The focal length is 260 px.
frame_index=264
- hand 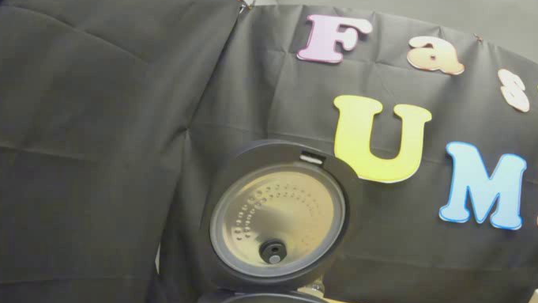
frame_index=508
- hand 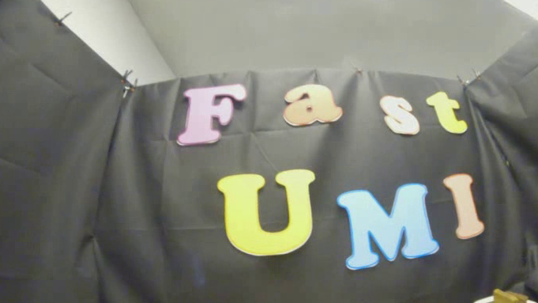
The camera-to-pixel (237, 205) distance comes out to 36.6 in.
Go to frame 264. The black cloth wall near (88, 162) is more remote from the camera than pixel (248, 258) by 8.3 in.
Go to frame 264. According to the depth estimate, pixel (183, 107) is 37.9 in from the camera.
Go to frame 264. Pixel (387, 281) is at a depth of 27.6 in.
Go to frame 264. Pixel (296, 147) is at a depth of 13.6 in.
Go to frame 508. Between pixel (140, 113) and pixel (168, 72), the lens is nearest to pixel (140, 113).
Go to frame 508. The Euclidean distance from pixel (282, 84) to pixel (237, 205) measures 27.5 in.
